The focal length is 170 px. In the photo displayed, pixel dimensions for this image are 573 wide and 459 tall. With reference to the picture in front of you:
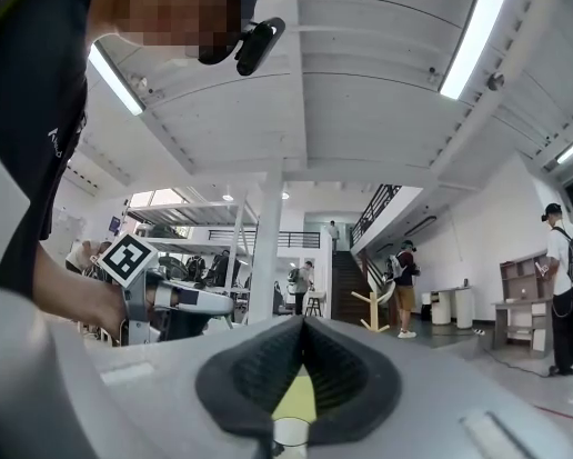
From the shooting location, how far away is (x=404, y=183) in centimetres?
230.5

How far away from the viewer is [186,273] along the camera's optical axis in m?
2.032

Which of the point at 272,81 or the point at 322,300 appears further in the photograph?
the point at 322,300

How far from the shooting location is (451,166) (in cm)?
188.0

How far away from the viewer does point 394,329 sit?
2.684m

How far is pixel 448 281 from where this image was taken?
2779 millimetres

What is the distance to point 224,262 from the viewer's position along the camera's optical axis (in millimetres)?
1544

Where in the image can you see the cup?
[291,435]

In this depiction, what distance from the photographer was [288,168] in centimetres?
251.3

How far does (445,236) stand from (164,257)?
5451 mm

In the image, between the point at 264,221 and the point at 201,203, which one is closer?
the point at 201,203

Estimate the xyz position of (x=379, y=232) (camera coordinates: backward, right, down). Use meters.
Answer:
(-4.498, 2.725, 0.093)

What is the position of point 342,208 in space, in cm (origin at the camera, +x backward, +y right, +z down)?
(-687.0, 238.2, -91.3)

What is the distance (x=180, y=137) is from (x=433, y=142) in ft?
12.413

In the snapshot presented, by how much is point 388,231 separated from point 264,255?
155.65 inches

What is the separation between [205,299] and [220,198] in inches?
339.89

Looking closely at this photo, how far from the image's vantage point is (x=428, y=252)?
3653 millimetres
